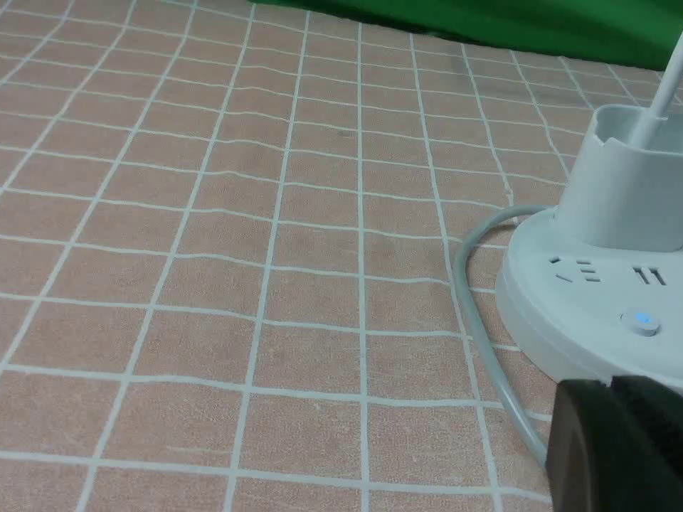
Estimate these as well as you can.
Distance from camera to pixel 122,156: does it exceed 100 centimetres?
Nope.
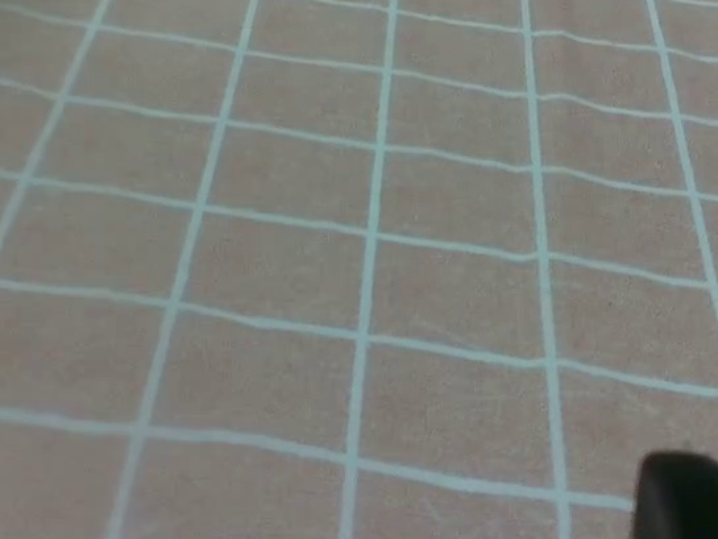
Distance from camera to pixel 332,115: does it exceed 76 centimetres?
Nope.
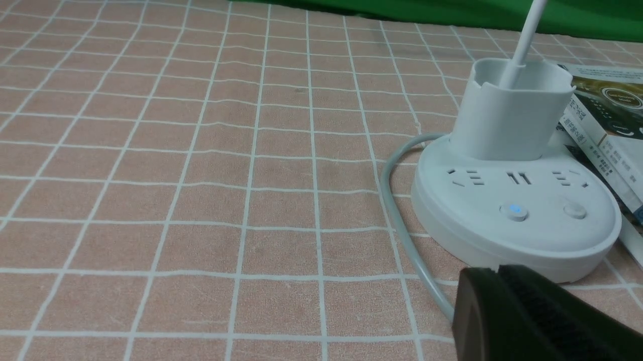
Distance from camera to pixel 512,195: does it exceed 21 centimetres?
Yep.
